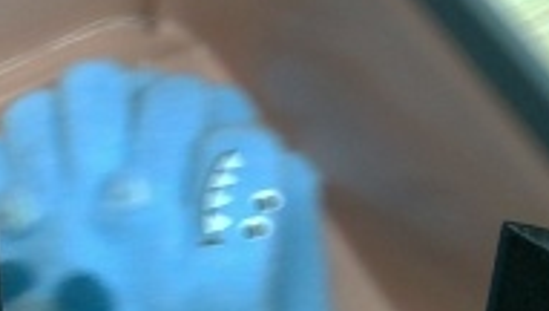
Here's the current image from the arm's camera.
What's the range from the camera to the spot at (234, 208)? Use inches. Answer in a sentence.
In camera coordinates, the spot at (234, 208) has a depth of 6.0 in.
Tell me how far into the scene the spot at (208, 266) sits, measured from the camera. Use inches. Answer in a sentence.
The camera sees the spot at (208, 266) at a depth of 6.1 in.
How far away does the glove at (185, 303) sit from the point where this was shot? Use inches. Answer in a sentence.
The distance from the camera to the glove at (185, 303) is 6.0 in.
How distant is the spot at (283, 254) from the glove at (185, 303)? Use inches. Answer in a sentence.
The distance separating the glove at (185, 303) and the spot at (283, 254) is roughly 1.1 in.
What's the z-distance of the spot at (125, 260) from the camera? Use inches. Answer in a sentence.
From the look of it, the spot at (125, 260) is 6.0 in from the camera.
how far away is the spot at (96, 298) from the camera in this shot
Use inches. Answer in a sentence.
The distance between the lens and the spot at (96, 298) is 5.9 in.
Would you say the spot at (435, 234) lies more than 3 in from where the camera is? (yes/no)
yes
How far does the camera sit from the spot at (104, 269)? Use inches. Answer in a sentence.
The z-distance from the camera to the spot at (104, 269) is 6.0 in.
